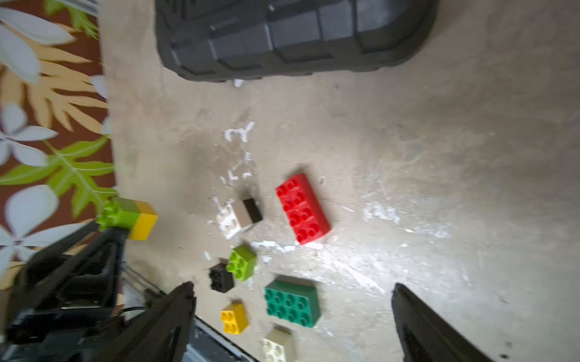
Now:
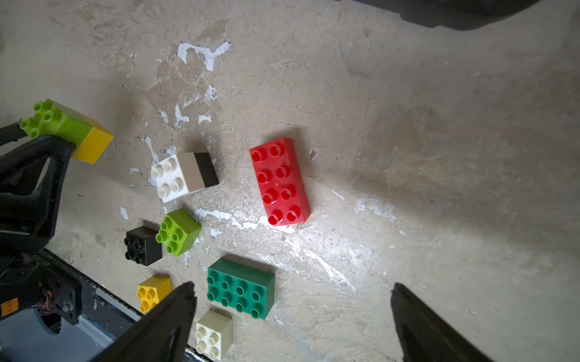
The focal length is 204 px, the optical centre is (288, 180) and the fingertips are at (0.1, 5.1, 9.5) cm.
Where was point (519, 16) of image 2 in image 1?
[443, 37]
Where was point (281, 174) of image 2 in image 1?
[298, 201]
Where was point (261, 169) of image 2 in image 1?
[285, 201]
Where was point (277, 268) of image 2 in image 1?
[316, 282]
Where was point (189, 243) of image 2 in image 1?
[250, 270]
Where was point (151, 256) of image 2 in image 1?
[226, 285]
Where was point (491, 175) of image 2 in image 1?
[469, 162]
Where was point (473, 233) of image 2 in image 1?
[473, 218]
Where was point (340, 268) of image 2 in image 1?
[366, 273]
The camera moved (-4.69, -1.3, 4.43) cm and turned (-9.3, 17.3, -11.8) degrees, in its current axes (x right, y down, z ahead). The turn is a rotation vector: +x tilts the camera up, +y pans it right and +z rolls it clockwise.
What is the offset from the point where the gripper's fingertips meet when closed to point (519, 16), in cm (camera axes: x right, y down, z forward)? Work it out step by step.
In image 1: (443, 37)
Lens distortion: small
Without the rotation = (443, 37) rotated by (9.3, -17.3, 11.8) degrees = (399, 43)
Parallax in x = 399 - 519 = -120 px
Pixels from centre = 399 - 288 = 111 px
Depth = (focal length * move right - pixels from centre * move ahead) / parallax = (204 * (-4.69) - 111 * 4.43) / (-120) = (-956.76 - 491.73) / (-120) = -1448.49 / (-120) = 12.1 cm
Right of the camera ~ 13.7 cm
Down from the camera ~ -9.1 cm
Offset = (right, down, depth) - fingertips = (13.7, -9.1, 12.1) - (0.1, 5.1, 9.5) = (13.6, -14.2, 2.6) cm
Between the fingers? no
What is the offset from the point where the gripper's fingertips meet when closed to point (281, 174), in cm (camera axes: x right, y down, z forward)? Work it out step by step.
In image 1: (298, 201)
Lens distortion: small
Without the rotation = (298, 201) rotated by (9.3, -17.3, 11.8) degrees = (234, 163)
Parallax in x = 234 - 281 = -47 px
Pixels from centre = 234 - 288 = -54 px
Depth = (focal length * move right - pixels from centre * move ahead) / parallax = (204 * (-4.69) - (-54) * 4.43) / (-47) = (-956.76 - (-239.22)) / (-47) = -717.54 / (-47) = 15.3 cm
Right of the camera = (x - centre x) * depth / focal length = (281 - 288) * 15.3 / 204 = -0.5 cm
Down from the camera = (y - centre y) * depth / focal length = (174 - 180) * 15.3 / 204 = -0.5 cm
Offset = (right, down, depth) - fingertips = (-0.5, -0.5, 15.3) - (0.1, 5.1, 9.5) = (-0.6, -5.6, 5.8) cm
Between the fingers? no
